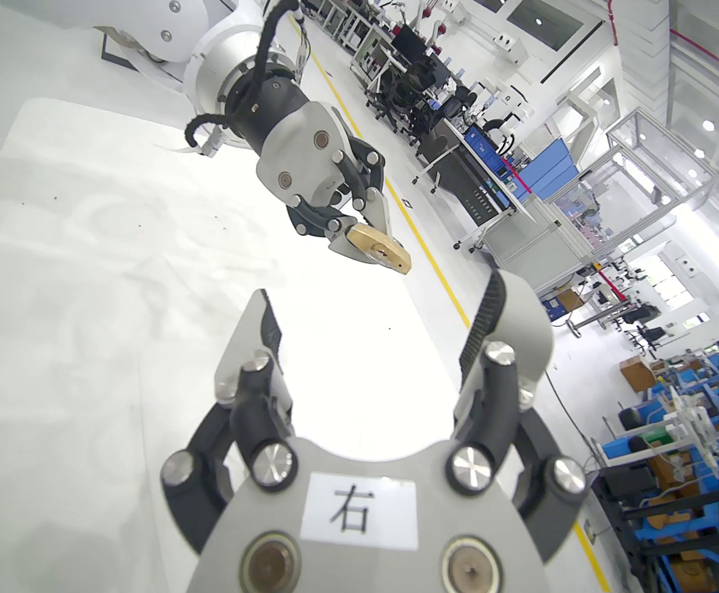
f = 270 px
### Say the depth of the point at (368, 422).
Close to 0.35 m.

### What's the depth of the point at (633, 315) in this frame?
Roughly 4.99 m from the viewpoint.

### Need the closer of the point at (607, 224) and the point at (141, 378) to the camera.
The point at (141, 378), by the look of it.

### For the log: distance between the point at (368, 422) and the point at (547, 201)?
roughly 3.35 m

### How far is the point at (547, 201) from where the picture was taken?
I'd say 2.83 m.

